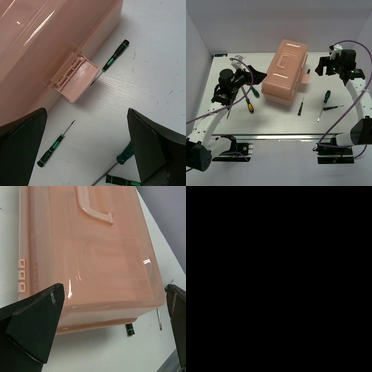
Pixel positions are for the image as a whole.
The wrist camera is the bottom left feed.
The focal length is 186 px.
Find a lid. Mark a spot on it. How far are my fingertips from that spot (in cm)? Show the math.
Where the fingertips would meet: at (114, 288), depth: about 14.9 cm
Lid: at (82, 247), depth: about 27.1 cm
Forward = object depth - fingertip depth = 27.1 - 14.9 = 12.2 cm
Right of the fingertips: about -5.1 cm
Down from the fingertips: about -4.7 cm
Total distance = sqrt(forward^2 + right^2 + down^2) = sqrt(12.2^2 + (-5.1)^2 + (-4.7)^2) = 14.0 cm
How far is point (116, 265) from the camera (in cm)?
28.9
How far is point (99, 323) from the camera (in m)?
0.31
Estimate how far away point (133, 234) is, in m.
0.33
